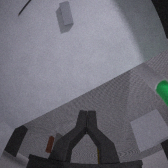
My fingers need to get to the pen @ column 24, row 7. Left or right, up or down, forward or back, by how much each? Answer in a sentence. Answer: To touch the pen @ column 24, row 7, the robot must shift its gripper 10.0 inches to the left, 9.4 inches up and 9.7 inches forward.
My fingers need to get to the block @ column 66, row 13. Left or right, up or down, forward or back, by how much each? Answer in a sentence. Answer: To touch the block @ column 66, row 13, the robot must shift its gripper 3.3 inches to the left, 6.8 inches up and 9.3 inches forward.
